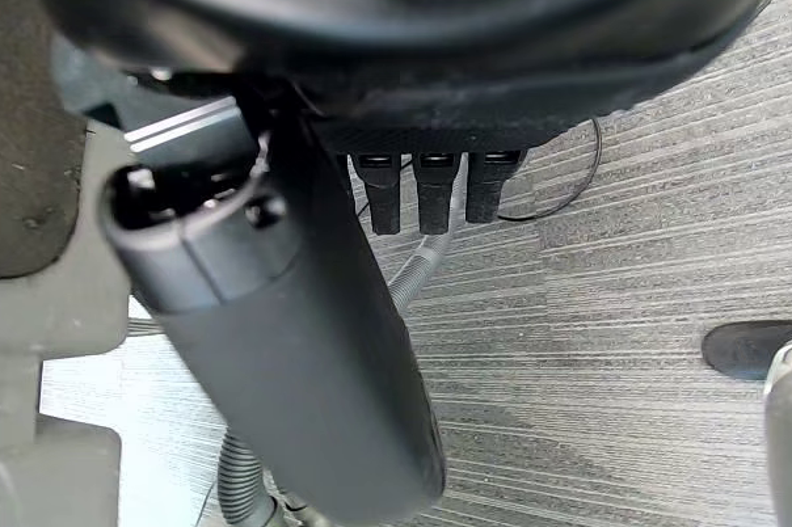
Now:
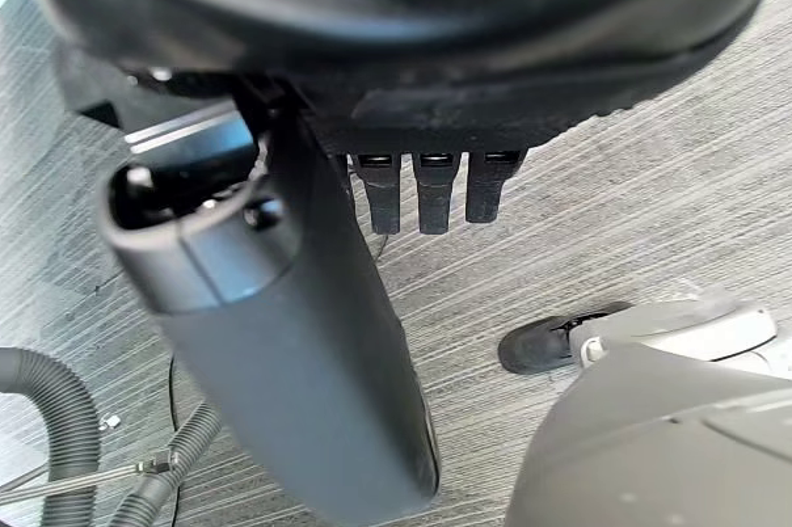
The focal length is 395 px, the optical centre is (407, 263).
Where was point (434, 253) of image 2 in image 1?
[647, 212]
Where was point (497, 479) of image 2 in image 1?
[652, 472]
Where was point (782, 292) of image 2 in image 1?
out of view
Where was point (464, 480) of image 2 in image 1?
[611, 460]
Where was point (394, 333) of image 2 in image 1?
on the gripper
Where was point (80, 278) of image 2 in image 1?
hidden
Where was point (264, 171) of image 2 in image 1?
on the gripper
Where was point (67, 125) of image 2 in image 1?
hidden
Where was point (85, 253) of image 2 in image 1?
hidden
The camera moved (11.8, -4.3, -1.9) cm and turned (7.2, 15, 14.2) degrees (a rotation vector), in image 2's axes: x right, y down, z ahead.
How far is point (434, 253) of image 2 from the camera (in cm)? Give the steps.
In image 1: (647, 212)
Lens distortion: small
Corrected for the turn = (647, 212) rotated by (-7.2, -15, -14.2) degrees = (510, 226)
Parallax in x = 510 - 434 = 76 px
Pixels from centre = 510 - 407 = 103 px
Depth = (focal length * move right - pixels from centre * move ahead) / parallax = (395 * 11.8 - 103 * (-1.9)) / 76 = (4661 - (-195.7)) / 76 = 4856.7 / 76 = 63.9 cm
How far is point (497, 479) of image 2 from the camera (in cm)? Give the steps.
In image 1: (652, 472)
Lens distortion: small
Corrected for the turn = (652, 472) rotated by (-7.2, -15, -14.2) degrees = (582, 455)
Parallax in x = 582 - 497 = 85 px
Pixels from centre = 582 - 407 = 175 px
Depth = (focal length * move right - pixels from centre * move ahead) / parallax = (395 * 11.8 - 175 * (-1.9)) / 85 = (4661 - (-332.5)) / 85 = 4993.5 / 85 = 58.7 cm
